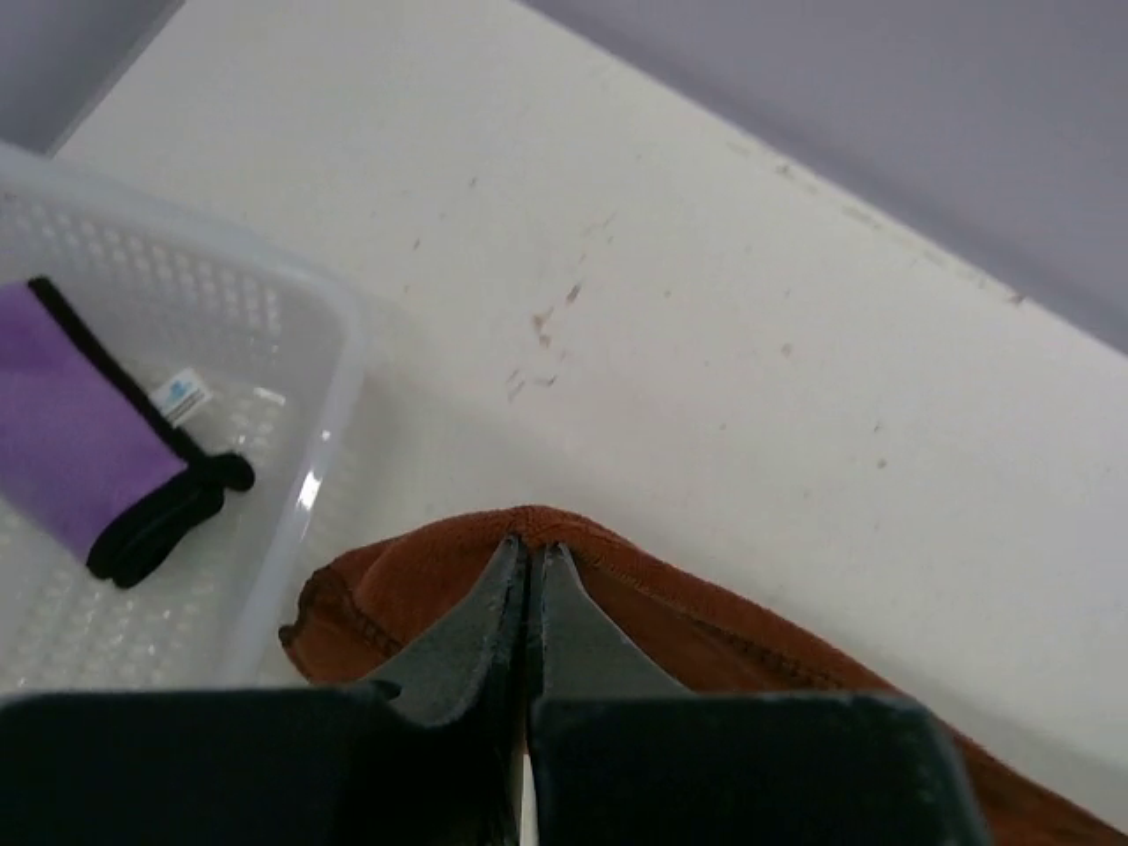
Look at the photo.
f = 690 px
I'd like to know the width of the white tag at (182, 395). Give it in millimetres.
26 millimetres.
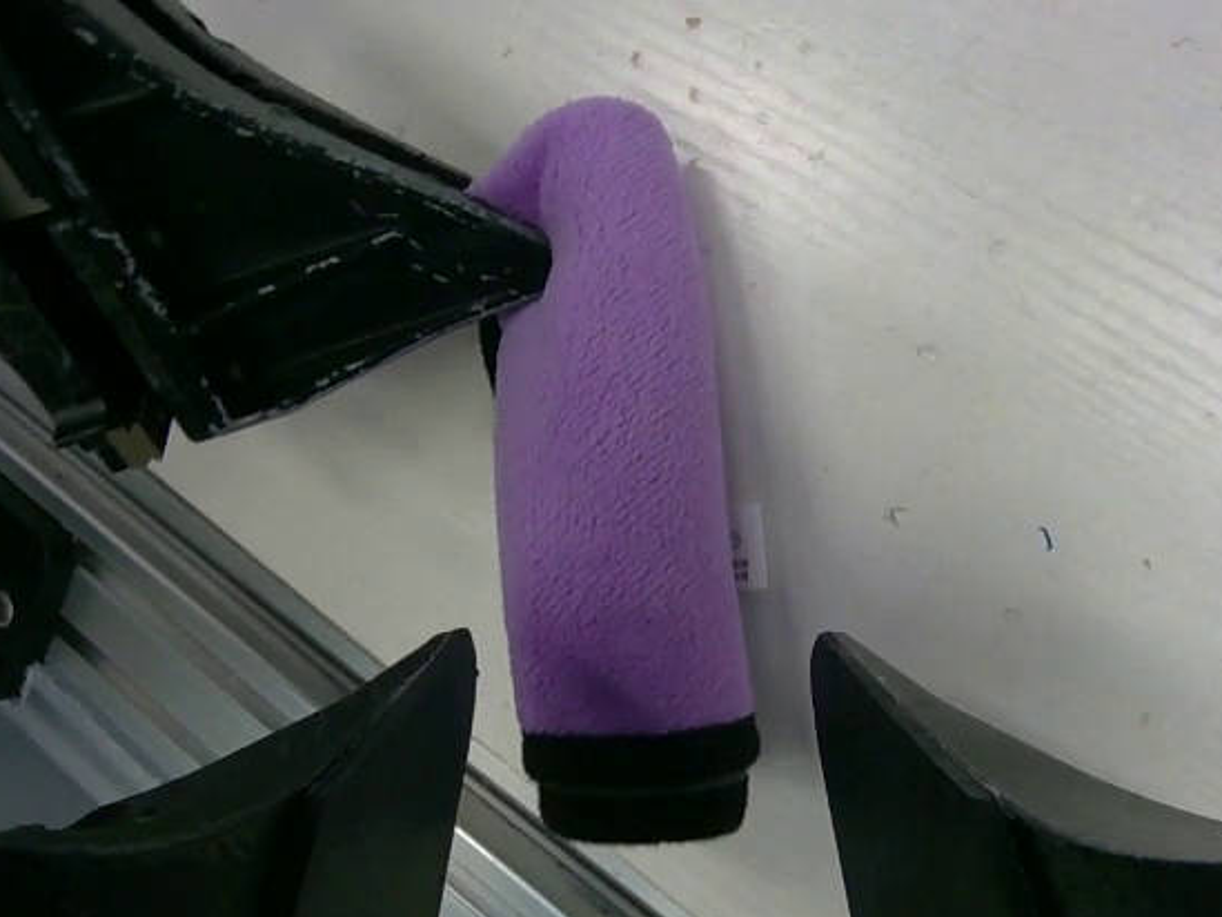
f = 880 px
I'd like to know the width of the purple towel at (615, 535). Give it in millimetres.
48 millimetres.
